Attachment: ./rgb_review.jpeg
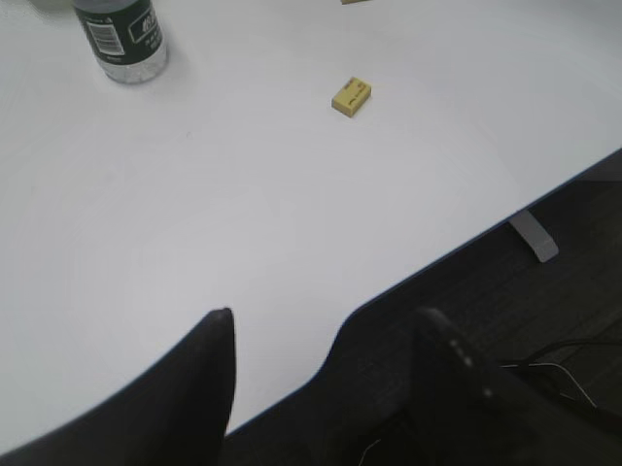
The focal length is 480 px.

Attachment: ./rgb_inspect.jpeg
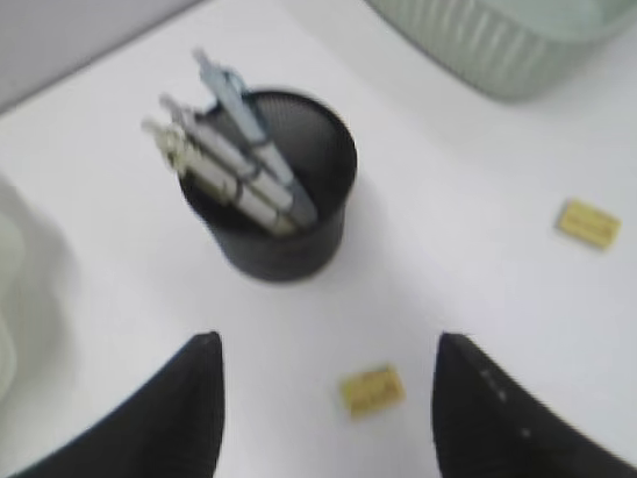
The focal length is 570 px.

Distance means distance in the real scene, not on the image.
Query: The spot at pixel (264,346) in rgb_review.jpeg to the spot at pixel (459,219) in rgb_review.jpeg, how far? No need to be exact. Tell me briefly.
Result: 172 mm or so.
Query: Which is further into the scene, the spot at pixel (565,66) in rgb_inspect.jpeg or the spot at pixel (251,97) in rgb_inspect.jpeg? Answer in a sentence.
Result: It's the spot at pixel (565,66) in rgb_inspect.jpeg.
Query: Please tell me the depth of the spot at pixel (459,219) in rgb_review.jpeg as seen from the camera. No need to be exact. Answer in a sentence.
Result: It's roughly 363 mm from the lens.
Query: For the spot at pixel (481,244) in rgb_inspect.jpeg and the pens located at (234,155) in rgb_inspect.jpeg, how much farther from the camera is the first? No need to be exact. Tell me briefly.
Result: Estimated 98 mm.
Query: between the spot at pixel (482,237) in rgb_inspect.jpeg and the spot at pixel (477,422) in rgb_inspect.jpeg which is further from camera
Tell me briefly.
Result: The spot at pixel (482,237) in rgb_inspect.jpeg.
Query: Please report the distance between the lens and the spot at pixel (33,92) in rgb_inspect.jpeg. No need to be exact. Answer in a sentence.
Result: It's 385 mm away.
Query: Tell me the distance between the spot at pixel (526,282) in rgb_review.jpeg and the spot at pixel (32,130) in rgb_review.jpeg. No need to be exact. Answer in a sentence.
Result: The distance is about 973 mm.
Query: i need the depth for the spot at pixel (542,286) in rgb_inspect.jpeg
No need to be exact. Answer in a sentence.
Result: Its depth is about 344 mm.
